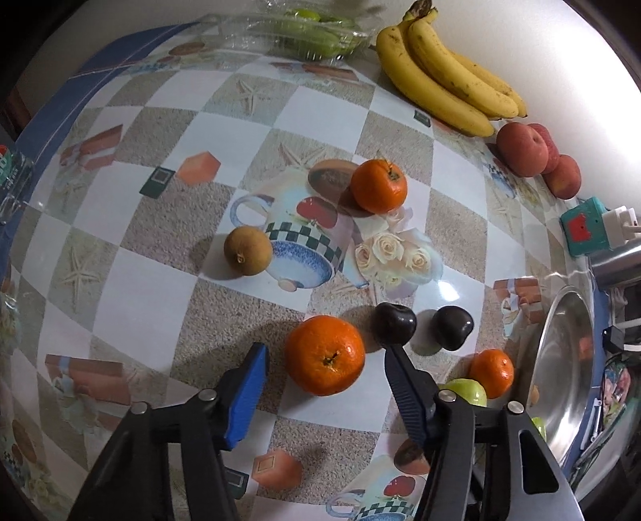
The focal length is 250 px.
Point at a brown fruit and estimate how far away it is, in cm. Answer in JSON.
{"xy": [248, 247], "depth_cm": 11.7}
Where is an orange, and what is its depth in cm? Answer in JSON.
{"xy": [323, 350], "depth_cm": 10.6}
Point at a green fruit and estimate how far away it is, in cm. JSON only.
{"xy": [466, 388], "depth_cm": 12.2}
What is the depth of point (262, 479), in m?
0.111
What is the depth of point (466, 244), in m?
0.175
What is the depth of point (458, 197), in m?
0.182
